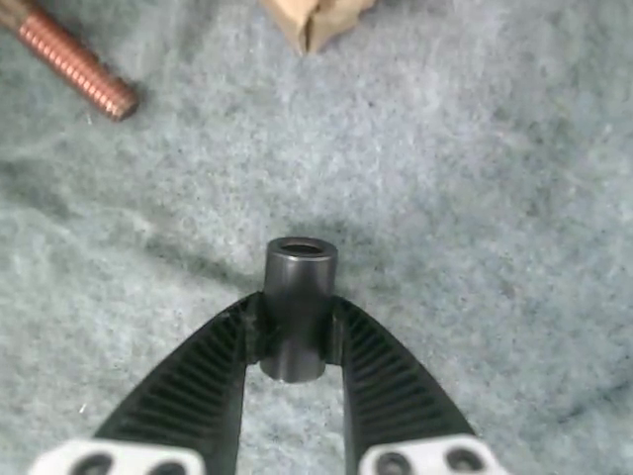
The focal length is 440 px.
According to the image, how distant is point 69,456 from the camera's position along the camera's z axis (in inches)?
2.81

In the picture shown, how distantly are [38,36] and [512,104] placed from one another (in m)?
0.121

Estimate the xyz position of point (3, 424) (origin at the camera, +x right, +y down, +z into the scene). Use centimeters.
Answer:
(-9.6, 5.5, 13.1)

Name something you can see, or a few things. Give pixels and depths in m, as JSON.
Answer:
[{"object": "dark sleeve", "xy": [299, 272], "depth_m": 0.109}]

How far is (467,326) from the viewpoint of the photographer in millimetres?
134

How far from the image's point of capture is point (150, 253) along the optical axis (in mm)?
123

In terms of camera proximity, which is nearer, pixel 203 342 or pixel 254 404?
pixel 203 342

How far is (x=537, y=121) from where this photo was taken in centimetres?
12.2

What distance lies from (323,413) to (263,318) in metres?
0.041

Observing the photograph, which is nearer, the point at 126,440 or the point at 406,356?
the point at 126,440

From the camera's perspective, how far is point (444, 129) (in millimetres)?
121

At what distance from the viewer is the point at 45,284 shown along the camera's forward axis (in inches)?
4.84

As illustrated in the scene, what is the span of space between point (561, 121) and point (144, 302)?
12.5 centimetres

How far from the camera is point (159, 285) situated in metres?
0.125

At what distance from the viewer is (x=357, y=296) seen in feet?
0.426

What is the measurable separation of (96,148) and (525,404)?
0.146 metres

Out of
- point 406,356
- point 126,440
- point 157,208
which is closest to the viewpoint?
point 126,440

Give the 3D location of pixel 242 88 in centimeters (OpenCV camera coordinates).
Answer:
(-2.2, -3.9, 11.6)
